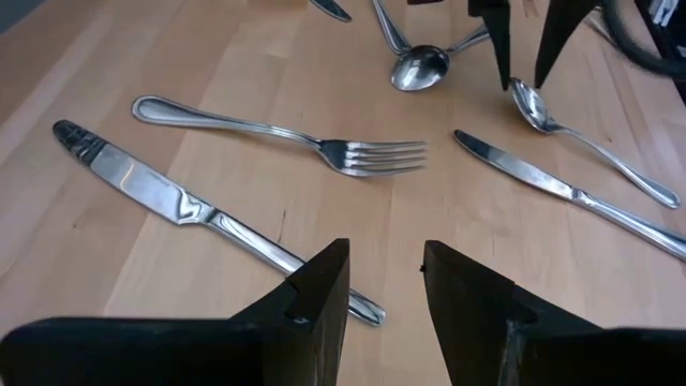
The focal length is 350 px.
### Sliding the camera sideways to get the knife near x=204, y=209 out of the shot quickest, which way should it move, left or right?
right

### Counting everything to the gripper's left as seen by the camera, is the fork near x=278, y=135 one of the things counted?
yes

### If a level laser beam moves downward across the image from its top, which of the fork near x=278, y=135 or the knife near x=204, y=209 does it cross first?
the fork

